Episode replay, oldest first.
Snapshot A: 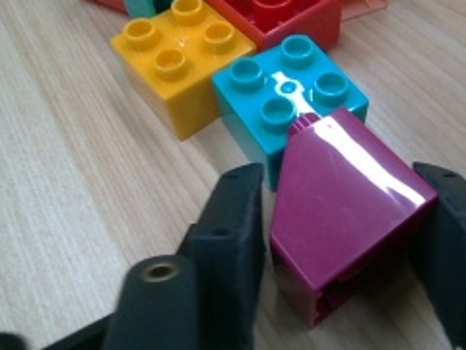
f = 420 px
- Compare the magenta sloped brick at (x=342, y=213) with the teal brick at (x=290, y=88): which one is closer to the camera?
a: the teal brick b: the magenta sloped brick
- b
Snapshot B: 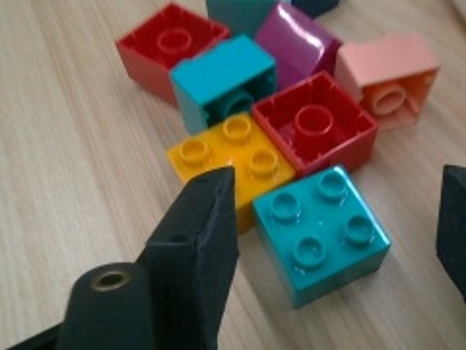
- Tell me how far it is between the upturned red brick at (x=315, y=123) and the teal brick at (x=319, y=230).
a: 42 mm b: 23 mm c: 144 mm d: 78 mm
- a
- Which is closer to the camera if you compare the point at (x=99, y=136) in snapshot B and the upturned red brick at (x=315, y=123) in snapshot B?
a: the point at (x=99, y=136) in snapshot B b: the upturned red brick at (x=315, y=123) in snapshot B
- b
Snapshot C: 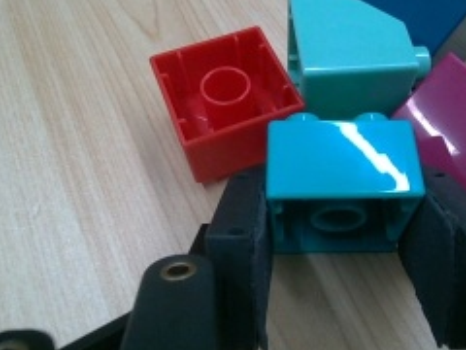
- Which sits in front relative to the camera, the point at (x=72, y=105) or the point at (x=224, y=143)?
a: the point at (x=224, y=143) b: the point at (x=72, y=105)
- a
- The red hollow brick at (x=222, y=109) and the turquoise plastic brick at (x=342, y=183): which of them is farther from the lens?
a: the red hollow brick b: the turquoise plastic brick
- a
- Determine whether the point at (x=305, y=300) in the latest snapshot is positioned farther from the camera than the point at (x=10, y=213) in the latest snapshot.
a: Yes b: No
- b
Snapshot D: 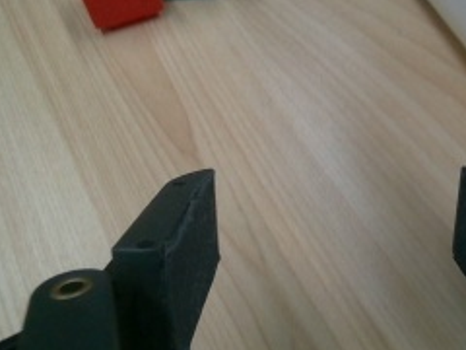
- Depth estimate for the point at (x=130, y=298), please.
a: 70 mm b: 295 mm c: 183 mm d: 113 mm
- a
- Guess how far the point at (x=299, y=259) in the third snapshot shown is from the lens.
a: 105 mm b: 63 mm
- a
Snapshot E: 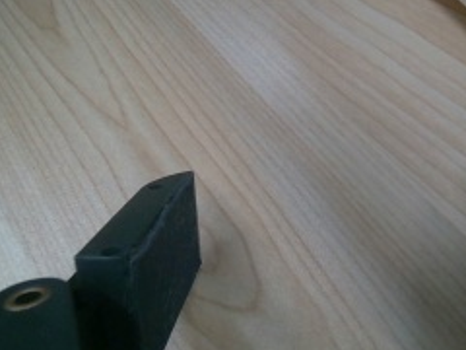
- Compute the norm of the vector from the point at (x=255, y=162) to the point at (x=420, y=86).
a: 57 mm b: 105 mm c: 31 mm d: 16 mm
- a
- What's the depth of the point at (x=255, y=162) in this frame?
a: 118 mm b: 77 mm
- a
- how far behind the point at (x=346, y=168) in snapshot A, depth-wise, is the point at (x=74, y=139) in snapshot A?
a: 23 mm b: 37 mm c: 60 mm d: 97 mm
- c
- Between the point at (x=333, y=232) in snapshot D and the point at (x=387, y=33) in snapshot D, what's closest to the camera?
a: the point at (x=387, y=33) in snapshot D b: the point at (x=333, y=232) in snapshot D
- b
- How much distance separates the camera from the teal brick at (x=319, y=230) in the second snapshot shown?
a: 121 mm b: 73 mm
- a
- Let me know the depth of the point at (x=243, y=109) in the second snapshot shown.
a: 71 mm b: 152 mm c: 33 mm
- b
